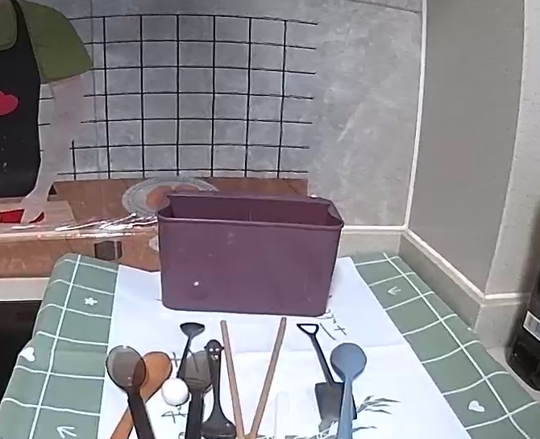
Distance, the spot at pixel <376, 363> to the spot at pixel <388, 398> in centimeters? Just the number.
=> 5.2
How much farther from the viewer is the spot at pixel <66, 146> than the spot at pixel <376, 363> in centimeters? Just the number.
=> 8.2
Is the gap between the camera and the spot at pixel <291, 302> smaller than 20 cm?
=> No
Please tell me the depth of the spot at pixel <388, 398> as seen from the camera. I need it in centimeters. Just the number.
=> 40.7
